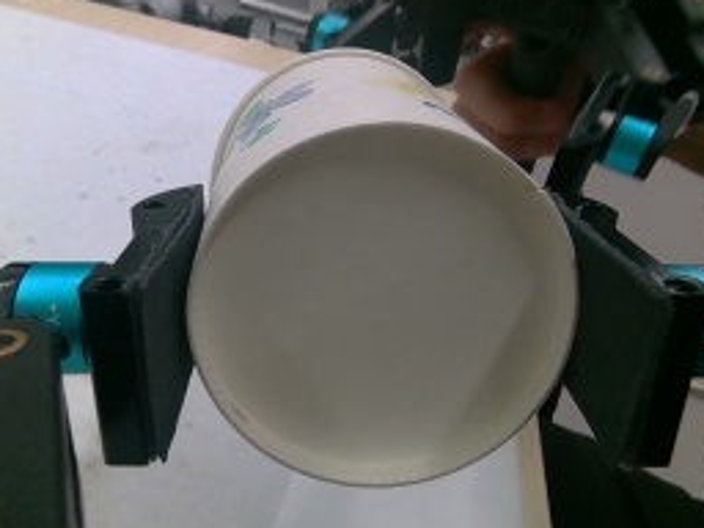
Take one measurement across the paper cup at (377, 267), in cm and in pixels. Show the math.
True size: about 5.2 cm
Opposite edges: (235, 422), (490, 145)
Size in pixels = sqrt((490 - 235)^2 + (422 - 145)^2) = 377 px
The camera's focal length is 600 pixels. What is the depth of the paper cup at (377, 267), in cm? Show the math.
Depth = focal length * true size / size in pixels = 600 * 5.2 / 377 = 8.3 cm
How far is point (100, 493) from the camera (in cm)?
18.6
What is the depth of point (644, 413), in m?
0.072
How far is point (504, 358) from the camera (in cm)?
8.3
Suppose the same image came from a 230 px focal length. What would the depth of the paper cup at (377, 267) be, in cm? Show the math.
Depth = focal length * true size / size in pixels = 230 * 5.2 / 377 = 3.2 cm
